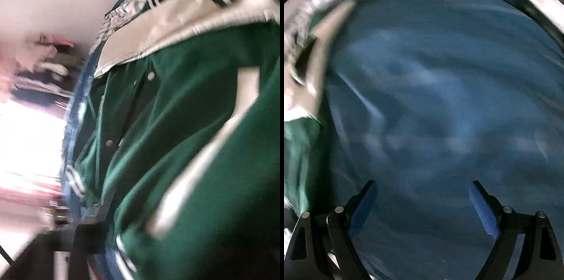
Input: What is the distance between the camera and the surface at <53, 211>?
Output: 152cm
Input: What is the depth value of the surface at <44, 194>?
Output: 163cm
Input: Find the depth of the surface at <37, 173>.
Output: 162cm
Input: Along the camera's optical axis, how much farther is the surface at <121, 41> than the surface at <241, 47>?
Output: 24cm
